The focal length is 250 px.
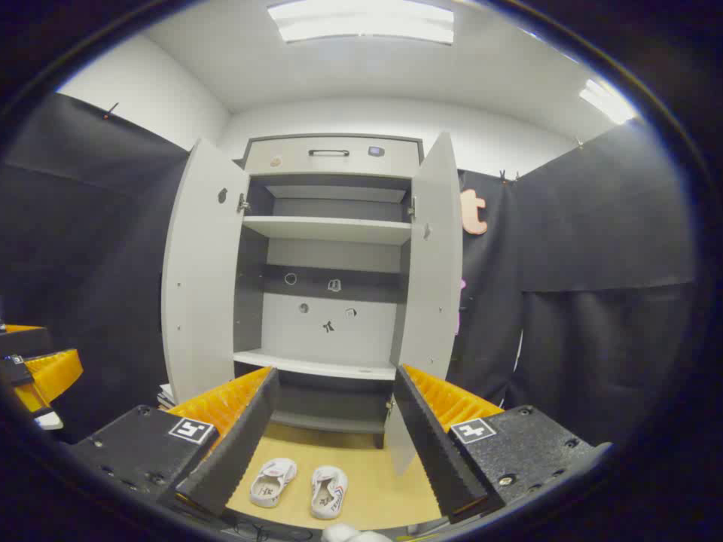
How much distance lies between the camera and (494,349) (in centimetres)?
108.2

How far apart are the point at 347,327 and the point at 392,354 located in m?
0.188

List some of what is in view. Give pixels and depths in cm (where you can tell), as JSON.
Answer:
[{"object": "wooden table", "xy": [368, 481]}, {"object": "shoe cabinet", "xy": [330, 286], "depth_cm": 83.6}]

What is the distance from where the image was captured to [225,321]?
55.2cm

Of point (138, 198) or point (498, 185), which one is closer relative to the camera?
point (138, 198)

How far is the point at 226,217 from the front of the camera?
0.515 metres

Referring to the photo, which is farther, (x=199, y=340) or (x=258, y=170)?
(x=258, y=170)

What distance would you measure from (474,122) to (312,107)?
1.296m

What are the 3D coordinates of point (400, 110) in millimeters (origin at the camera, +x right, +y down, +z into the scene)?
(352, -1429, 1512)

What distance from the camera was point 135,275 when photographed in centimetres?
71.0

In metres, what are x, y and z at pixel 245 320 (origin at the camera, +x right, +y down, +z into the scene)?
(-0.355, 0.173, 0.674)

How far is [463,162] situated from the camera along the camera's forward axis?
128.5 centimetres

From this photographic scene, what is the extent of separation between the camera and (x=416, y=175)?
22.54 inches

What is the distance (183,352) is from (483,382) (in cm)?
132.6

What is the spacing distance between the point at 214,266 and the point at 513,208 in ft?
4.837

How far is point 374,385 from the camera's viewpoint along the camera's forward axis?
2.485ft

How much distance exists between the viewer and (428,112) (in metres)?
1.500

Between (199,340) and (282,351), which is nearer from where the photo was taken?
(199,340)
